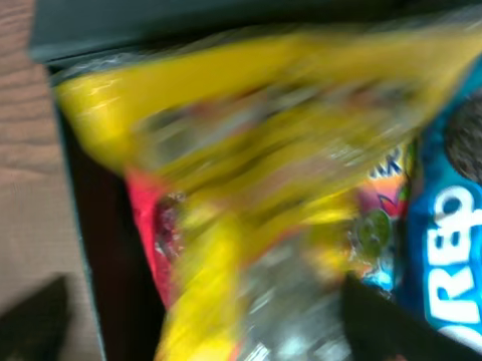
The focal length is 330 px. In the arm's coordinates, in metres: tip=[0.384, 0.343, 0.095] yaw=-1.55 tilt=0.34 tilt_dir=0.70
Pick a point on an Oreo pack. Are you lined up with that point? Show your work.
Oreo pack: pixel (458, 290)
Going straight down, the gripper lands at: (238, 209)
Gap right in the image ≈ 0.099 m
Gap up in the image ≈ -0.018 m
Image right, in the arm's axes = (cos(yaw), sin(yaw)) = (cos(-1.55), sin(-1.55)) = (0.021, -1.000)
Image up, in the arm's axes = (-sin(yaw), cos(yaw)) = (1.000, 0.021)
Move = gap right × image right + gap up × image up = 0.099 × (0.021, -1.000) + (-0.018) × (1.000, 0.021) = (-0.016, -0.099) m
New position = tip + move = (0.384, 0.343) + (-0.016, -0.099) = (0.368, 0.244) m
Distance to move = √((-0.016)² + (-0.099)²) = 0.100 m
Lined up (within 0.02 m)? 0.100 ≥ 0.02, so no
